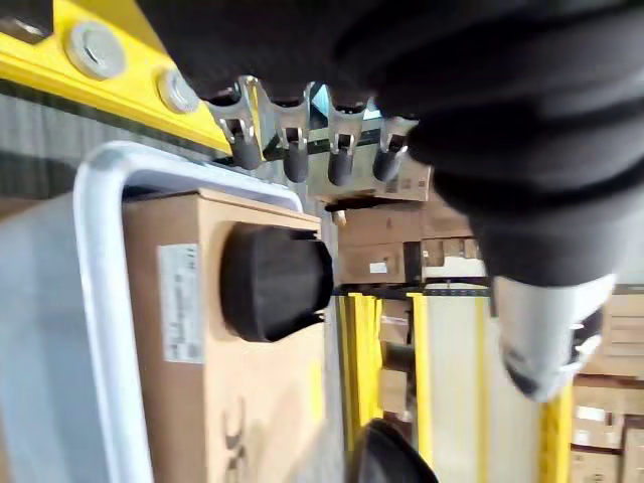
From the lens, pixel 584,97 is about 4.9 cm away.
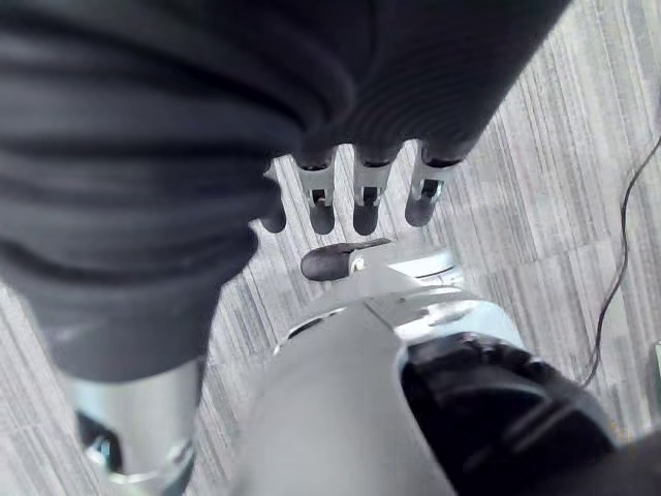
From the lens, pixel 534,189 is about 61.4 cm away.
